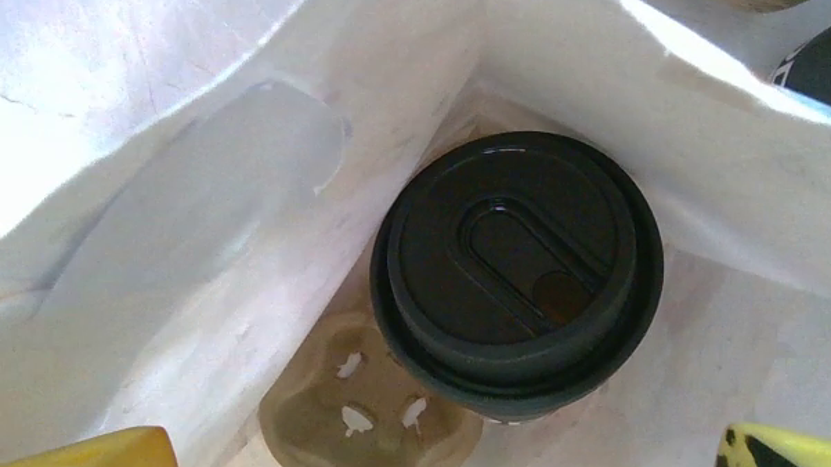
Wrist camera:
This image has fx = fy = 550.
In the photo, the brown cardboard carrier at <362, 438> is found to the left of the gripper.
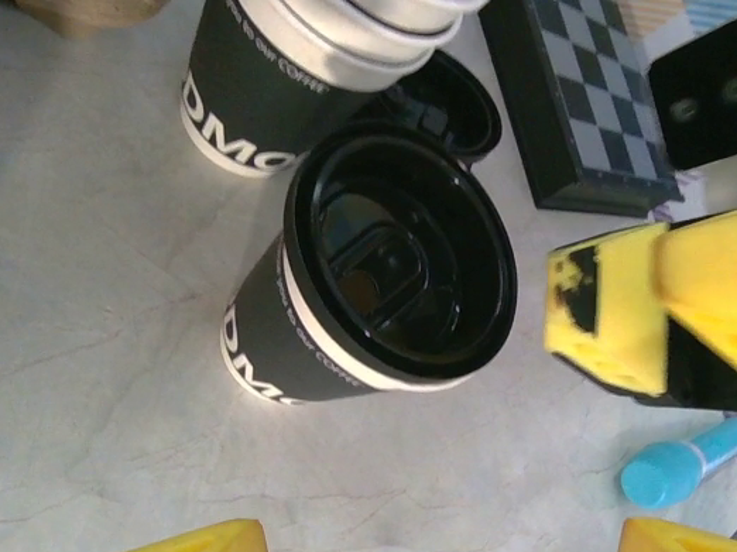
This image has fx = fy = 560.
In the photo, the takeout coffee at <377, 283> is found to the left of the gripper.
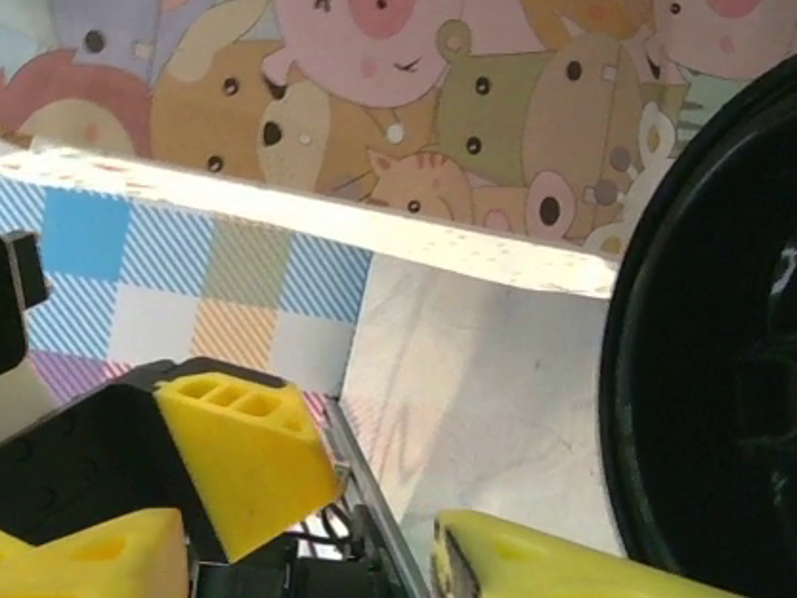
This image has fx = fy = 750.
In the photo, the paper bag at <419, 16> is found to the right of the gripper.
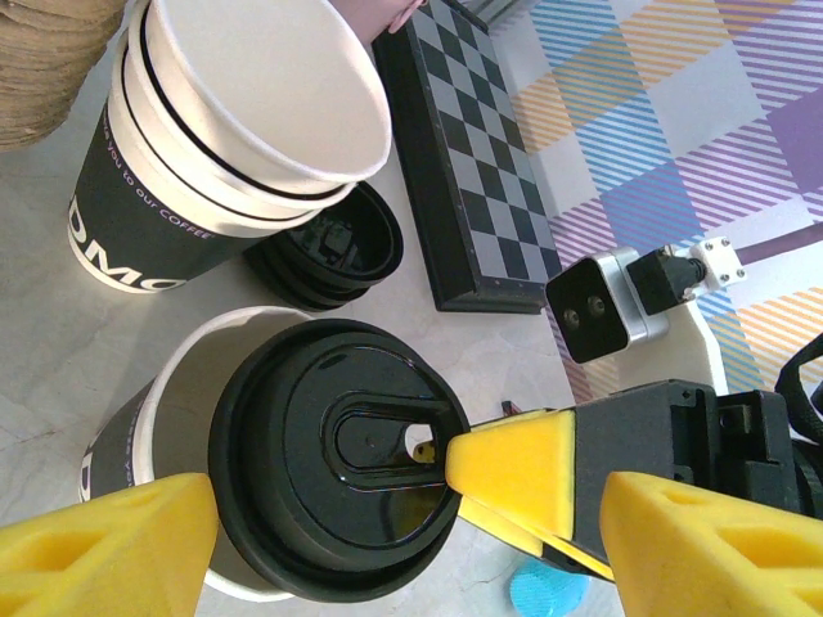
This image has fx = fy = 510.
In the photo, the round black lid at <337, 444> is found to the left of the gripper.
